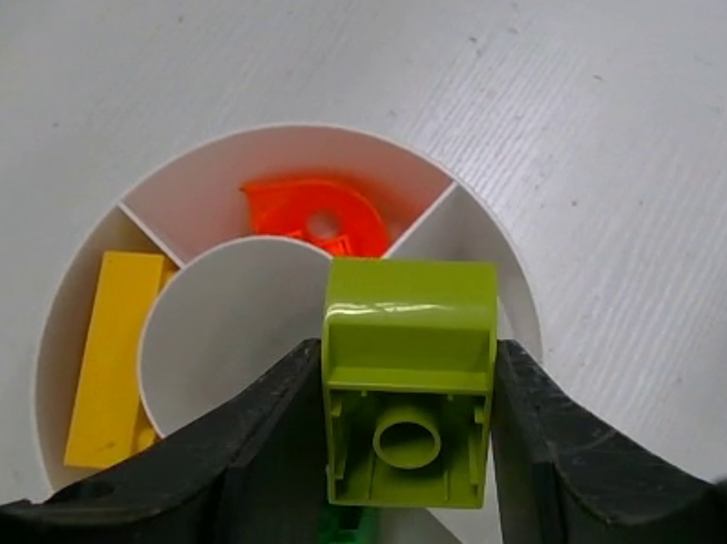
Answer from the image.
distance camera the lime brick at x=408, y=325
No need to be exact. 127 millimetres.
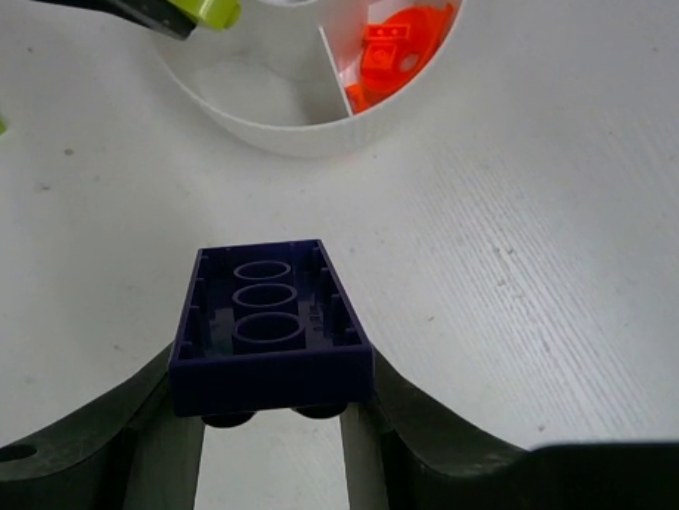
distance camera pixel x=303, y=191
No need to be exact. 346 millimetres.
